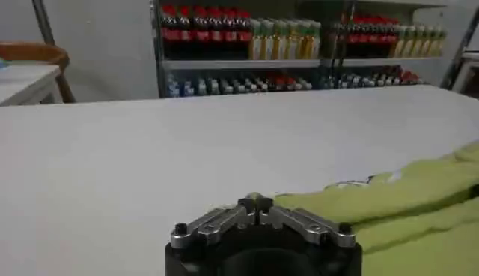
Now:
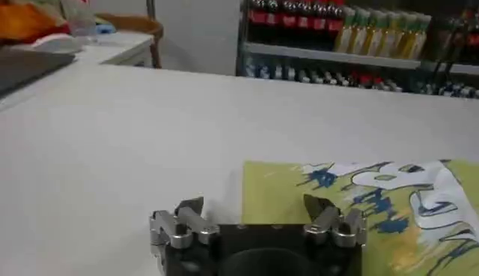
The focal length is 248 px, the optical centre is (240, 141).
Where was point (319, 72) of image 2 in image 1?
[240, 79]
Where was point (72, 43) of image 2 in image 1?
out of view
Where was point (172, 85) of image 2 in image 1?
[96, 118]
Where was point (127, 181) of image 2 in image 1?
[71, 232]
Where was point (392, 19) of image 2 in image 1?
[292, 26]
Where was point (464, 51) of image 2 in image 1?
[349, 48]
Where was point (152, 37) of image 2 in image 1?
[56, 67]
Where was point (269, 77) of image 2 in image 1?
[194, 92]
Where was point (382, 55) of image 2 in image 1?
[290, 58]
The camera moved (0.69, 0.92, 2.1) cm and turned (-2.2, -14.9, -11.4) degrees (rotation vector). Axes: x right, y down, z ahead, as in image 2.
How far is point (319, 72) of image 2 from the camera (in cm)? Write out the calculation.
Match in image 1: (240, 79)
Lens distortion: small
Corrected for the turn = (240, 79) rotated by (2.2, 14.9, 11.4) degrees = (320, 74)
Shift in y = 74 - 72 = 2 px, too small to triangulate
Depth ≈ 143.4 cm
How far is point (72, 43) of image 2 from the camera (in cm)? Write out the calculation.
Match in image 1: out of view, so can't triangulate
Depth ≈ 63.5 cm
